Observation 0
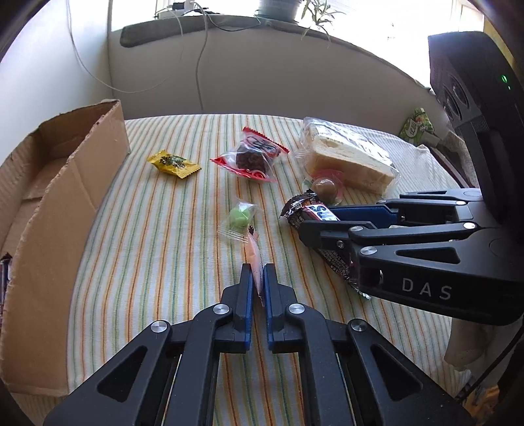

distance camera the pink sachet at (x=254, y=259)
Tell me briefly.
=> Maybe 126 millimeters.
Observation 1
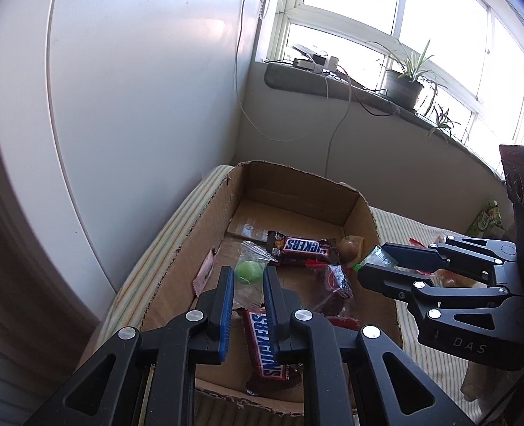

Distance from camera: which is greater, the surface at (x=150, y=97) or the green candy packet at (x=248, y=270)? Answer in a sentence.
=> The surface at (x=150, y=97), it's more distant.
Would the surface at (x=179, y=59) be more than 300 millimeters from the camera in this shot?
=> Nope
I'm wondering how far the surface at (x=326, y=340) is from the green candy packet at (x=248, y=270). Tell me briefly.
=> Estimated: 71 millimeters.
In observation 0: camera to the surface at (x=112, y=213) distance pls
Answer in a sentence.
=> I'd estimate 137 millimeters.
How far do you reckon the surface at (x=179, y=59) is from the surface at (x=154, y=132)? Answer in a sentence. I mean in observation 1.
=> I'd say 91 millimeters.
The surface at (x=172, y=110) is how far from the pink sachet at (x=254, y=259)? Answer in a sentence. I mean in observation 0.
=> They're about 604 millimeters apart.
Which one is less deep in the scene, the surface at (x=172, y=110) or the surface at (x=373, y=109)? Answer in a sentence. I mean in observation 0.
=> That's the surface at (x=172, y=110).
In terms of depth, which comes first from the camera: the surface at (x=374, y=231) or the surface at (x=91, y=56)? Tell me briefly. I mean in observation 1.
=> Closer: the surface at (x=91, y=56)
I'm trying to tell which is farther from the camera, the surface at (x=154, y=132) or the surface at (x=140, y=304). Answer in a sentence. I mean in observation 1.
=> The surface at (x=154, y=132) is further away.
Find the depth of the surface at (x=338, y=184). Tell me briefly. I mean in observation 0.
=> About 182 millimeters.
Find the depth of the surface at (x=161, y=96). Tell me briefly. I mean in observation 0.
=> Roughly 485 millimeters from the viewpoint.
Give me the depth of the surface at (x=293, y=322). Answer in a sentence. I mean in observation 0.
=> The camera is 74 millimeters from the surface at (x=293, y=322).
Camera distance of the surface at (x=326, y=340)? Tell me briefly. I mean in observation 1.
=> 65 millimeters, roughly.
